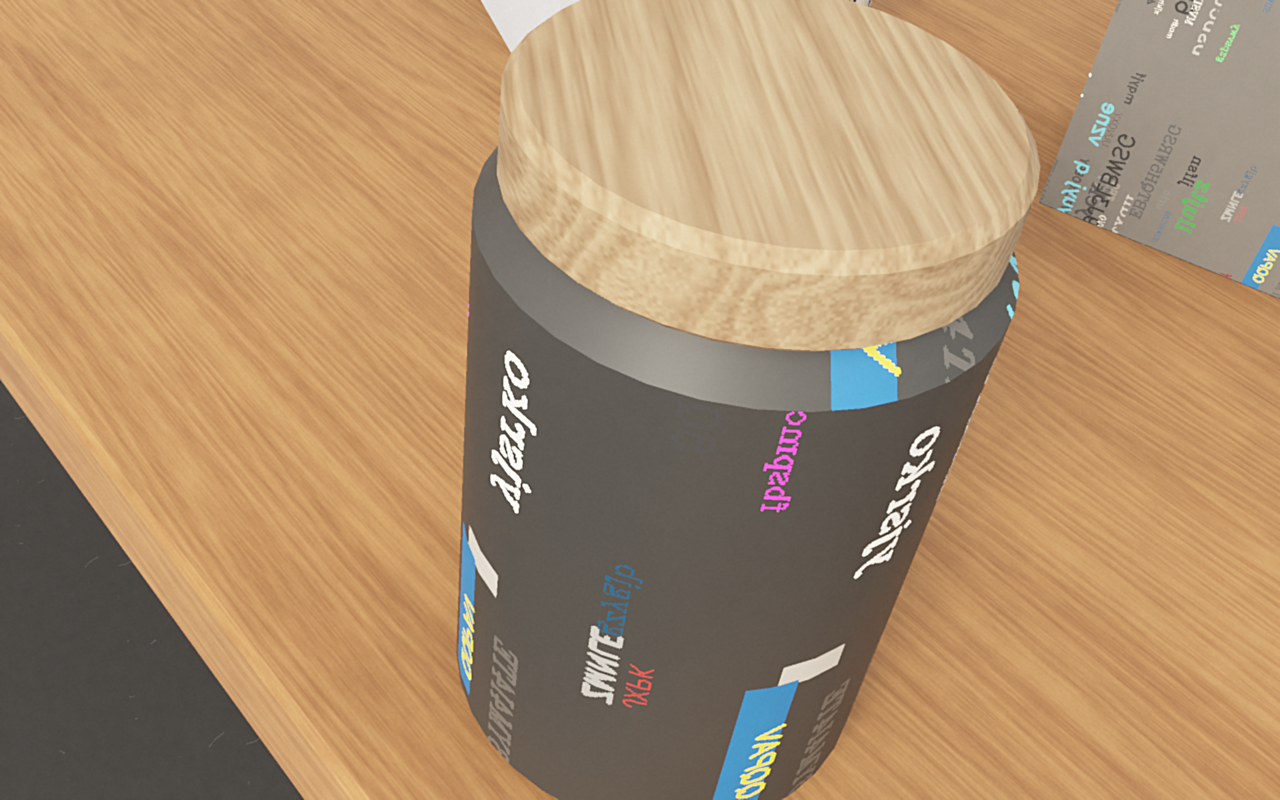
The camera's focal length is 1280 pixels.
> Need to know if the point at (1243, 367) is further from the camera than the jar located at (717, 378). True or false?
true
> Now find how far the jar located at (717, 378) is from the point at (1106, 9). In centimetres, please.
41.8
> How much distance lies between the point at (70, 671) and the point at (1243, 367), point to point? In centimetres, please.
93.8
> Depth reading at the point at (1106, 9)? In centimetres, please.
50.1
